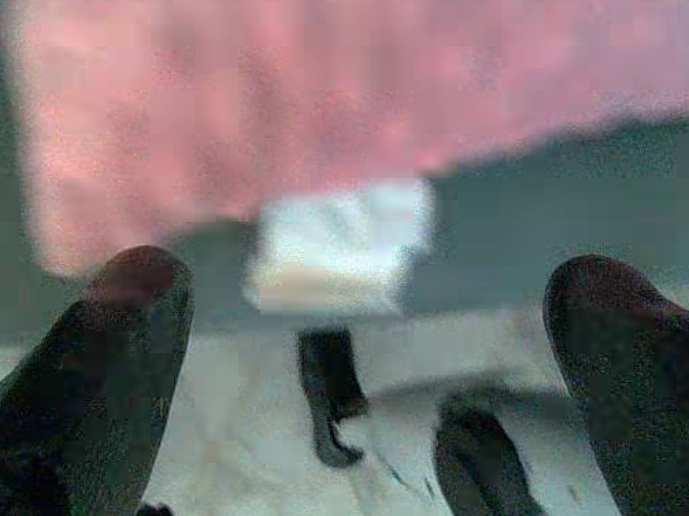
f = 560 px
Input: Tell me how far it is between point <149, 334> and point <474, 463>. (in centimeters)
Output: Just about 32.4cm.
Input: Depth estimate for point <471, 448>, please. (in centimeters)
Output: 36.4cm, roughly.
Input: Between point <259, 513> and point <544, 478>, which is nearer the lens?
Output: Looks like point <544, 478>.
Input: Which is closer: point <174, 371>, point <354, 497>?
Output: point <174, 371>
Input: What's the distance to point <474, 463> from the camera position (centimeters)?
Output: It's roughly 35.9cm from the lens.
